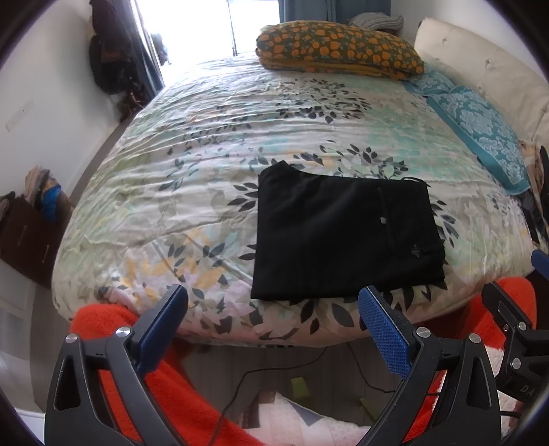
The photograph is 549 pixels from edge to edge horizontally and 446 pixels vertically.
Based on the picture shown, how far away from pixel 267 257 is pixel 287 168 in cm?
18.4

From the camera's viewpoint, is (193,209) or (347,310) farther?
(193,209)

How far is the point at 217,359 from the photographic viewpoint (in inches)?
25.76

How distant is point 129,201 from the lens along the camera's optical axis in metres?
0.46

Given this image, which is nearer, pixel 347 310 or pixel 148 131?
pixel 347 310

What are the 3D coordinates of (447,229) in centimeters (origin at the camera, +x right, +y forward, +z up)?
(38.1, 34.0, -0.5)

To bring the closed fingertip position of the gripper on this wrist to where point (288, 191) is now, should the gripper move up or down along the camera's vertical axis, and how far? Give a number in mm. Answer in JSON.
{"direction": "up", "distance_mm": 96}

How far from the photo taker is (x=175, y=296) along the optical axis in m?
0.10

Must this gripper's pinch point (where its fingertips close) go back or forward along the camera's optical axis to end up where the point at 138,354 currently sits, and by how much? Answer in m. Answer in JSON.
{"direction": "back", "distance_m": 0.073}

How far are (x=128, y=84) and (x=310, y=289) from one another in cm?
263.1

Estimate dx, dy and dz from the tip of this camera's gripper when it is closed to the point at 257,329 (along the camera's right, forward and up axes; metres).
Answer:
(-0.021, 0.152, -0.115)

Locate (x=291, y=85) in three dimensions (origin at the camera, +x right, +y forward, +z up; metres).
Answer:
(0.088, 0.785, 0.628)

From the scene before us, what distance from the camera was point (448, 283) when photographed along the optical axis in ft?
0.92

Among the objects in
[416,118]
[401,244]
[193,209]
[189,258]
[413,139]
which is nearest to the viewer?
[401,244]

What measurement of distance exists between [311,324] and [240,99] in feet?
2.61

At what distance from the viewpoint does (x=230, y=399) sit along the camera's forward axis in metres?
0.57

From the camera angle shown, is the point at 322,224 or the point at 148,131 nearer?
the point at 322,224

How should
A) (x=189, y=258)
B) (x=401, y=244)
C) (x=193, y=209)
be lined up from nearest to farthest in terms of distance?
1. (x=401, y=244)
2. (x=189, y=258)
3. (x=193, y=209)

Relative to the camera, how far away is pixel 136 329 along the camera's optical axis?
0.220 ft

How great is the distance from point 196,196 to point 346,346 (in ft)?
2.24

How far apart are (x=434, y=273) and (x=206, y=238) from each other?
40.4cm

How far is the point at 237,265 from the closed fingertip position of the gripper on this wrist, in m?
0.21

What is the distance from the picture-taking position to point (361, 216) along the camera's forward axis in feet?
1.03

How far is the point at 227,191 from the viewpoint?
17.02 inches

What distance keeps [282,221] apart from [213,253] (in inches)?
5.00

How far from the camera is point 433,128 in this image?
0.58 metres

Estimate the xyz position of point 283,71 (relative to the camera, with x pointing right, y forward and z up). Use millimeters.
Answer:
(66, 906, 828)
